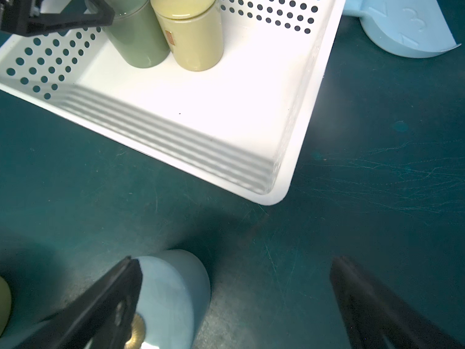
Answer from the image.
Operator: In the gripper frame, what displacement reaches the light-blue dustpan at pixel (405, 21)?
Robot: 27.1 cm right, 12.0 cm up and 31.8 cm forward.
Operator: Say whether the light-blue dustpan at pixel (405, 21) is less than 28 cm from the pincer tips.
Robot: No.
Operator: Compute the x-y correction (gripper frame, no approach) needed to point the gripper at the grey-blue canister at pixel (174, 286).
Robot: 4.2 cm left and 5.6 cm down.
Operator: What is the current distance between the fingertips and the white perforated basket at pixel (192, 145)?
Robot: ~20.0 cm.
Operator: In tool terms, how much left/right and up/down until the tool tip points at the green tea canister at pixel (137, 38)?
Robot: 12.5 cm left and 9.7 cm up.
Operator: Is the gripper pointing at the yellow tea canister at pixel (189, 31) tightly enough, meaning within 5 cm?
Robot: No.
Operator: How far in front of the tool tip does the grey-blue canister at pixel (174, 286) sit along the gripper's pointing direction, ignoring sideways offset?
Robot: ~3.1 cm.
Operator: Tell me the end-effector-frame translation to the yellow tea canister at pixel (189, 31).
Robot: 5.3 cm left, 10.3 cm up and 21.8 cm forward.
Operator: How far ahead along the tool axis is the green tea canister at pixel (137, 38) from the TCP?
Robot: ~23.9 cm.
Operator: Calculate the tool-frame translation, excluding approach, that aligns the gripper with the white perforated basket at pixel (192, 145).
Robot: 5.5 cm left and 2.3 cm down.
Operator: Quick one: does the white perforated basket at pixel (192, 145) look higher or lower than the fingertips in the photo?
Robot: Higher.
